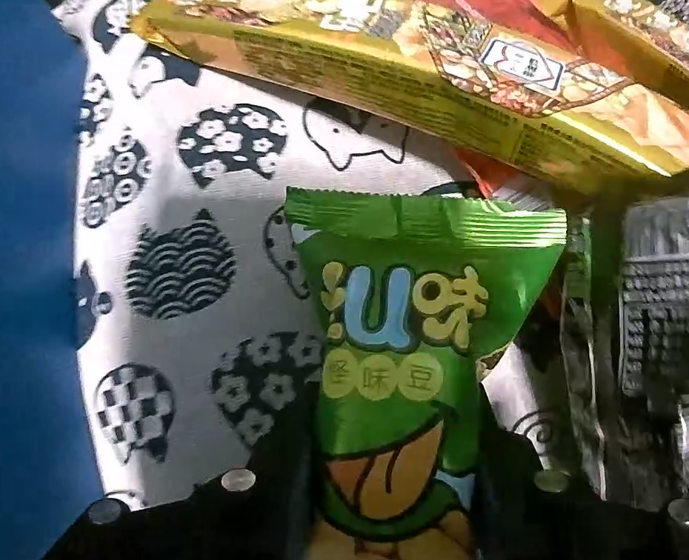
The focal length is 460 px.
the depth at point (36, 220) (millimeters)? About 136 mm from the camera.
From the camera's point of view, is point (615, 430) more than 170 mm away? nope
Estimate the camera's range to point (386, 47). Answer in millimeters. About 117 mm from the camera.
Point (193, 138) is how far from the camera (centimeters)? It's roughly 15.6 cm from the lens.
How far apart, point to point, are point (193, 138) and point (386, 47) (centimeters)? Best guess: 7.9 cm.
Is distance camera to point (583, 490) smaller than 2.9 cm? nope
